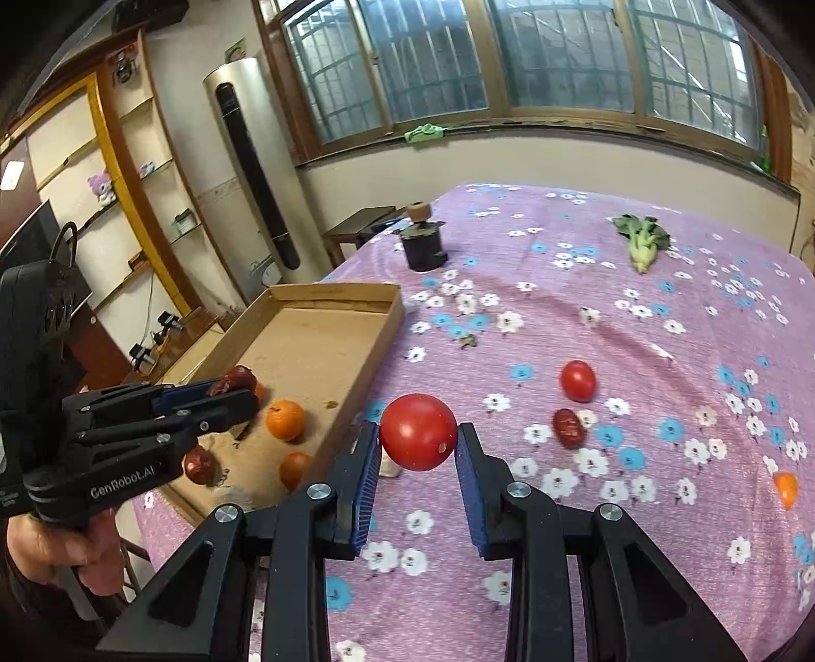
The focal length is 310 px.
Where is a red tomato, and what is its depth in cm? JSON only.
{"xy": [419, 432], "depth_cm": 10.8}
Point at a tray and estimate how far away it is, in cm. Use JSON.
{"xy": [387, 321], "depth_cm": 30.8}
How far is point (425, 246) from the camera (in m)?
0.408
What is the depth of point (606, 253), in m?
0.371
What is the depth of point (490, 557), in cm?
6.6
